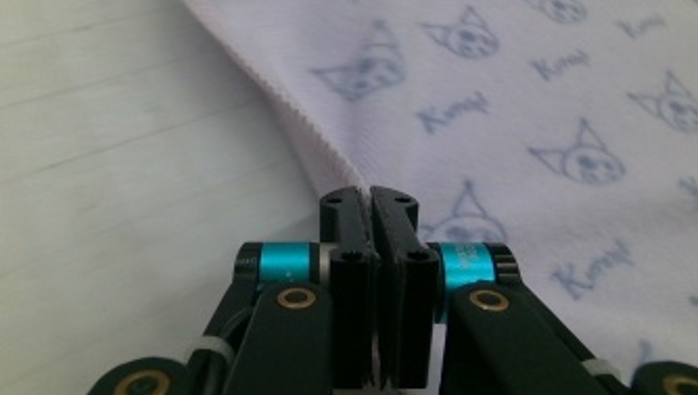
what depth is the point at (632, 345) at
102mm.

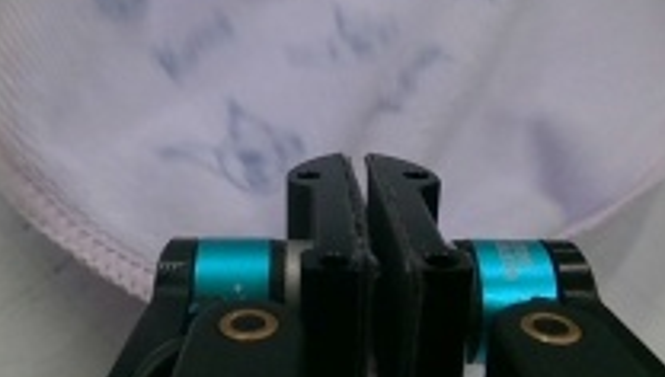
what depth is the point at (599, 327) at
73mm.

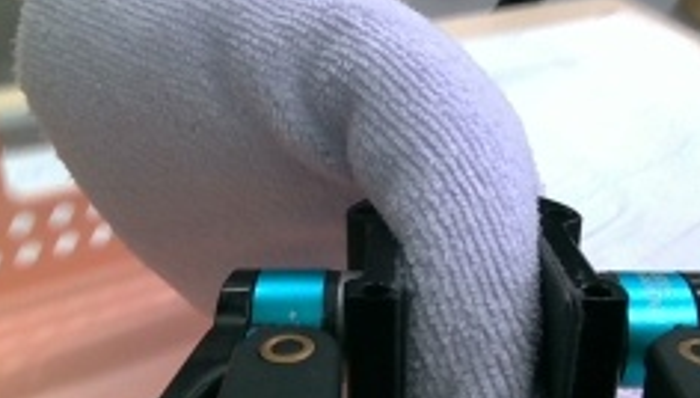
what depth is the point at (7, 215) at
265mm.

